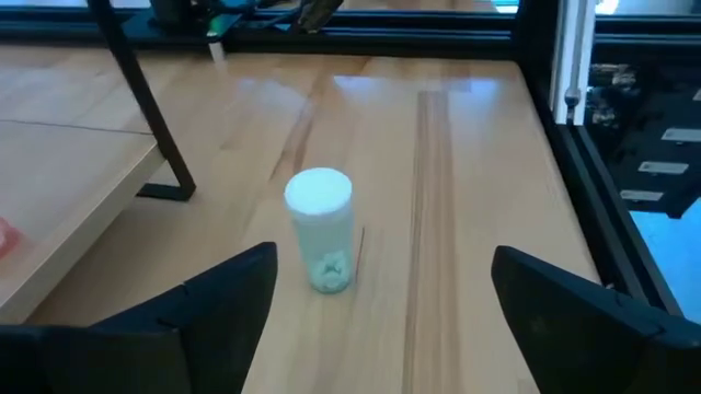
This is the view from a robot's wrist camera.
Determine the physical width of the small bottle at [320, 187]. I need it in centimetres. Roughly 2.4 centimetres.
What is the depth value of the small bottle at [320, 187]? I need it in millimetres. Depth: 140 millimetres.
